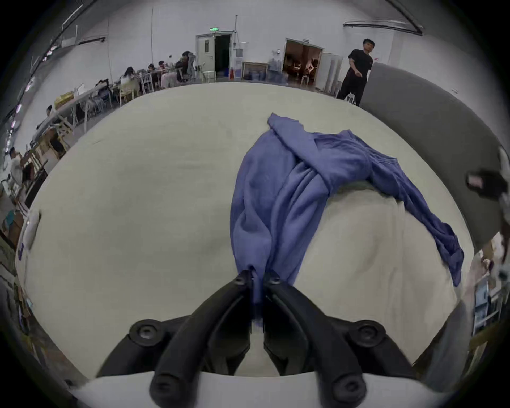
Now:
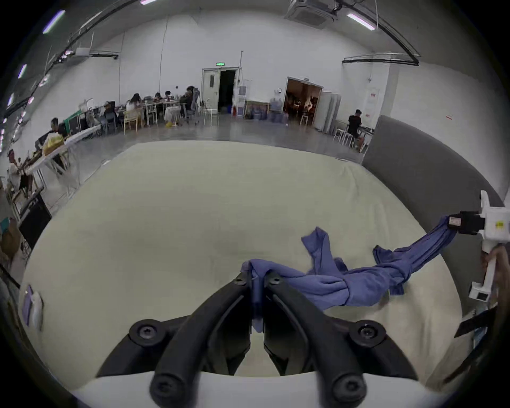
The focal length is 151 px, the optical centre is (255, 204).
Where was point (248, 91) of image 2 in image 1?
[245, 53]
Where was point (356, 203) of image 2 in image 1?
[351, 118]
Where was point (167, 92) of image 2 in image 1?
[161, 62]
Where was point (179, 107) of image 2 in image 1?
[175, 72]
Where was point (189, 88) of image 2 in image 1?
[184, 54]
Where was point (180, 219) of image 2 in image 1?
[192, 111]
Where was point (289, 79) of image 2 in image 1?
[288, 40]
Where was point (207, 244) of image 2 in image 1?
[217, 116]
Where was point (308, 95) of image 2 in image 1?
[309, 58]
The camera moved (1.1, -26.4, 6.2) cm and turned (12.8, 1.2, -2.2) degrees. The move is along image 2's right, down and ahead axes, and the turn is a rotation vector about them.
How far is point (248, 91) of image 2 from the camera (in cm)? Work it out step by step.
Match in image 1: (245, 53)
Lens distortion: too large to triangulate
Depth ≈ 510.0 cm
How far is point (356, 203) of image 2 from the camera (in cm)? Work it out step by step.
Match in image 1: (351, 118)
Lens distortion: too large to triangulate
Depth ≈ 59.5 cm
